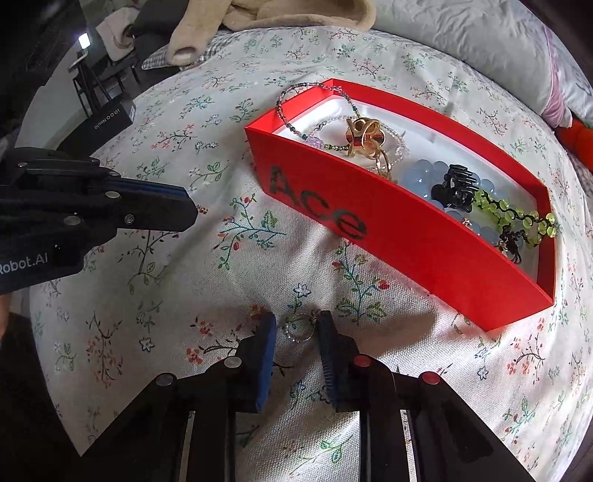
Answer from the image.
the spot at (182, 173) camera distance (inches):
6.6
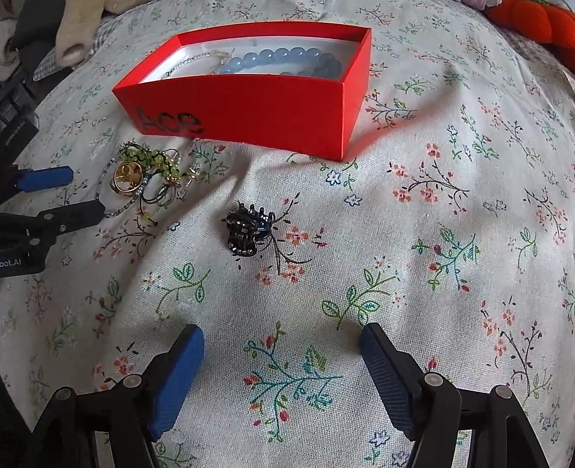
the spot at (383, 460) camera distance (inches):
3.3
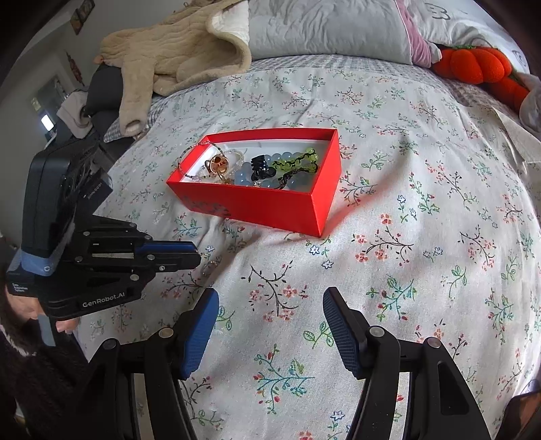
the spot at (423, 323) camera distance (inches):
4.9
